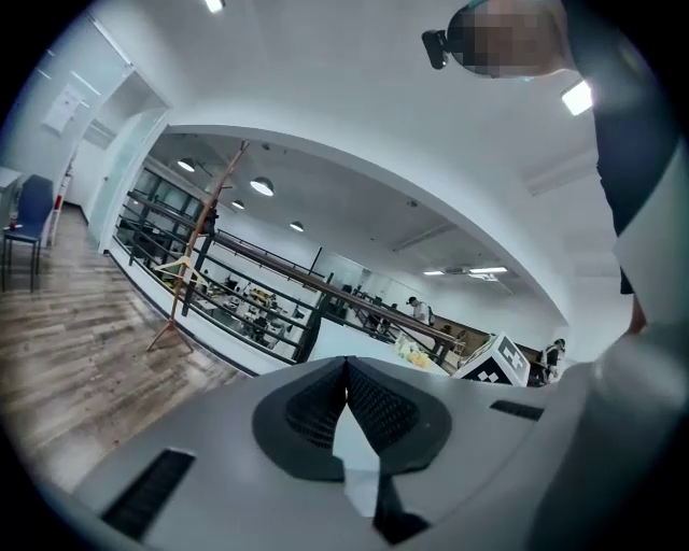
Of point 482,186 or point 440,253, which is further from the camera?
point 440,253

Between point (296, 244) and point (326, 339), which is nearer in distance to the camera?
point (326, 339)

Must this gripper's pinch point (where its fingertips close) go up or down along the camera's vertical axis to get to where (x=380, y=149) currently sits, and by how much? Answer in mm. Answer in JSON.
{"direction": "up", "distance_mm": 1282}

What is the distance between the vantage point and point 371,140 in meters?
1.271

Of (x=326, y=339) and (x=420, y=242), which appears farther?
(x=420, y=242)

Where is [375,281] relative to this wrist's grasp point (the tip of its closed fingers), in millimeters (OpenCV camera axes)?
(1436, 50, 7088)

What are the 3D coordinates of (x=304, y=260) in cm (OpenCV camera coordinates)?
(-171.7, -80.7, 707.5)

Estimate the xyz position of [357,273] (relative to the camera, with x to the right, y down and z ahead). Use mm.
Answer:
(681, -238, 7334)

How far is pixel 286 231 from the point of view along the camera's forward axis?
6.944 m

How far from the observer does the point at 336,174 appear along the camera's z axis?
3683mm

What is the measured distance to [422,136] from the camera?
51.85 inches

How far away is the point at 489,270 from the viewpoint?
335.6 cm

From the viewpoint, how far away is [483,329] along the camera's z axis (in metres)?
3.938

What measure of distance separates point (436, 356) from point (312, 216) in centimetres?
665.2

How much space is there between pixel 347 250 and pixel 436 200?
217.10 inches

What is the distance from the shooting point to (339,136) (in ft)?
4.103

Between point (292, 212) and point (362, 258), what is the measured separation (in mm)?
3677

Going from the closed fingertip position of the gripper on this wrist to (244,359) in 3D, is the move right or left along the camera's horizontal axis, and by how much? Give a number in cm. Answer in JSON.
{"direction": "left", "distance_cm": 88.0}

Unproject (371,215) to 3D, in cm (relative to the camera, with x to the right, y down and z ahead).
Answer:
(93.9, -205.6, 502.5)

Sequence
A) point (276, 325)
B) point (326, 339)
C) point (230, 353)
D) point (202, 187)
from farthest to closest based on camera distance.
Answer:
point (276, 325) > point (202, 187) > point (230, 353) > point (326, 339)

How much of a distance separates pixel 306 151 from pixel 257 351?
207.9 cm

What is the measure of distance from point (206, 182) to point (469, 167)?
658.3 centimetres

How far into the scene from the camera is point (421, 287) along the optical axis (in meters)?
6.980

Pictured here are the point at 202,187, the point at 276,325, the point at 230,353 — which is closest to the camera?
the point at 230,353

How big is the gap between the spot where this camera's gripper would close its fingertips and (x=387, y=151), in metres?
1.770

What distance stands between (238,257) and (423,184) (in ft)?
25.338

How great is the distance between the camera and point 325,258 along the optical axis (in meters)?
7.308
